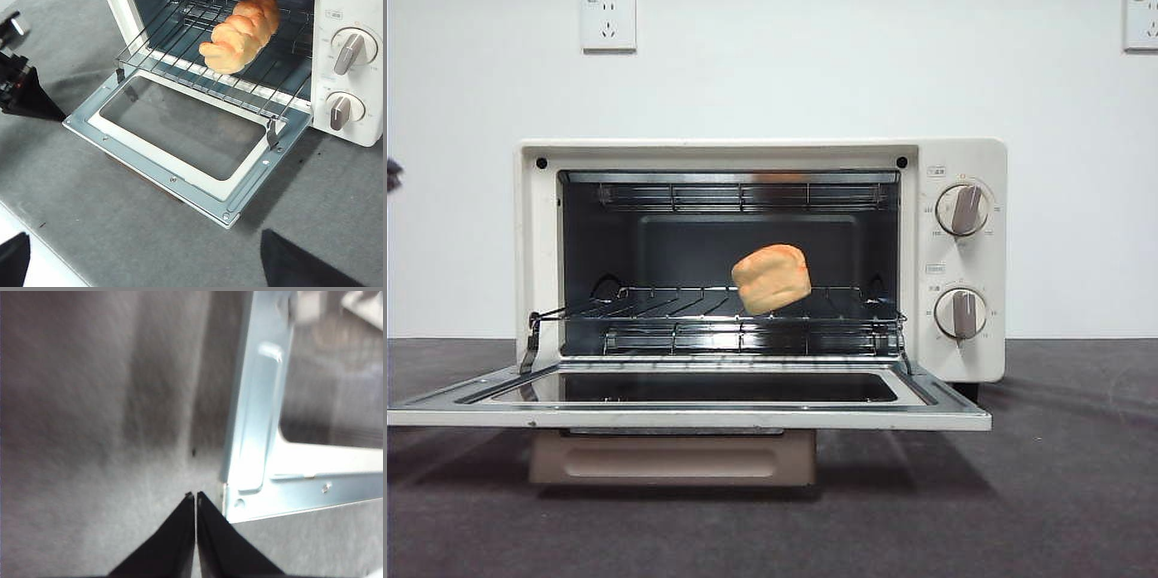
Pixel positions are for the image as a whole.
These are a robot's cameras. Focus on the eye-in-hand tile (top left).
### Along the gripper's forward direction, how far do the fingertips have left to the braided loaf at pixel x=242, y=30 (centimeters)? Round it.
33

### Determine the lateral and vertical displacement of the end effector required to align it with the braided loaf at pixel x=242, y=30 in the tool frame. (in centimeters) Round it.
right: 11 / up: 5

